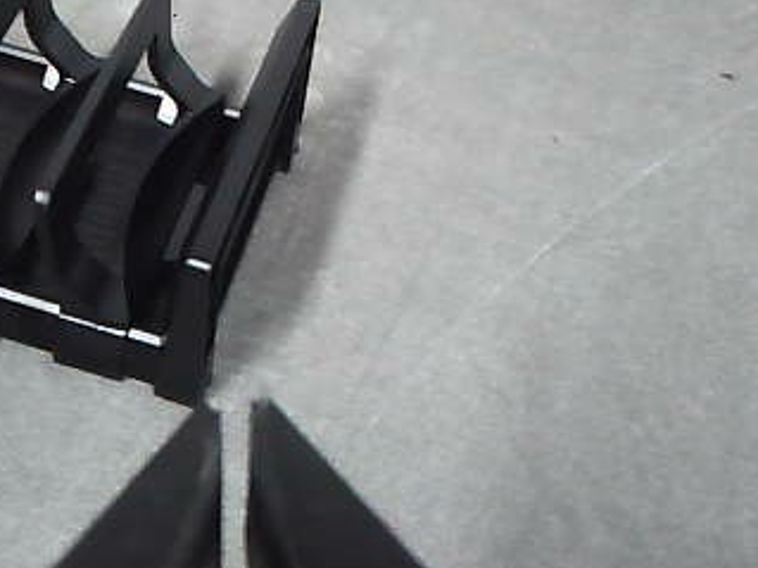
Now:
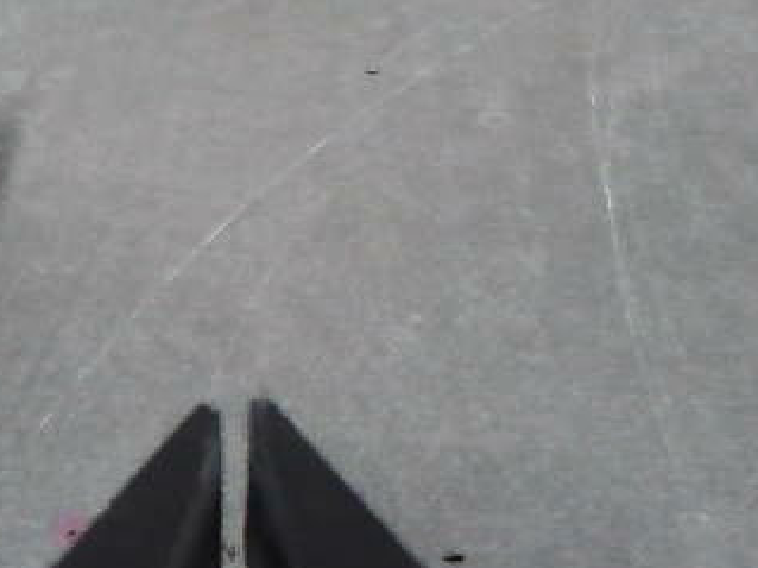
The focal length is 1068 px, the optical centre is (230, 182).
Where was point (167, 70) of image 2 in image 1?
[522, 39]
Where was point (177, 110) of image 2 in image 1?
[524, 95]
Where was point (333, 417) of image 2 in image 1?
[612, 479]
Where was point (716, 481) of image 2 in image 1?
out of view
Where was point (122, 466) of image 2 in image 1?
[430, 483]
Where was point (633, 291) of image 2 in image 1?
out of view
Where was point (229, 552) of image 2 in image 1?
out of view
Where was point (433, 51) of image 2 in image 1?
out of view
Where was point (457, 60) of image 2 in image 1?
out of view
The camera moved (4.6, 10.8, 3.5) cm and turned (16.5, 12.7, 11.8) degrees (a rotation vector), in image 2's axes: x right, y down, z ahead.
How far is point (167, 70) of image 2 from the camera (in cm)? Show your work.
Same point in image 1: (522, 39)
Lens distortion: small
With the camera's turn undone = (522, 39) rotated by (-16.5, -12.7, -11.8) degrees = (275, 316)
Disparity in y = 316 - 70 = 246 px
Pixels from centre = 316 - 182 = 134 px
Depth = (focal length * move down - pixels from centre * move ahead) / disparity = (1068 * 10.8 - 134 * 3.5) / 246 = (11534.4 - 469) / 246 = 11065.4 / 246 = 45.0 cm
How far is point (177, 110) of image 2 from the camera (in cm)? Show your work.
Same point in image 1: (524, 95)
Lens distortion: small
With the camera's turn undone = (524, 95) rotated by (-16.5, -12.7, -11.8) degrees = (291, 369)
Disparity in y = 369 - 110 = 259 px
Pixels from centre = 369 - 182 = 187 px
Depth = (focal length * move down - pixels from centre * move ahead) / disparity = (1068 * 10.8 - 187 * 3.5) / 259 = (11534.4 - 654.5) / 259 = 10879.9 / 259 = 42.0 cm
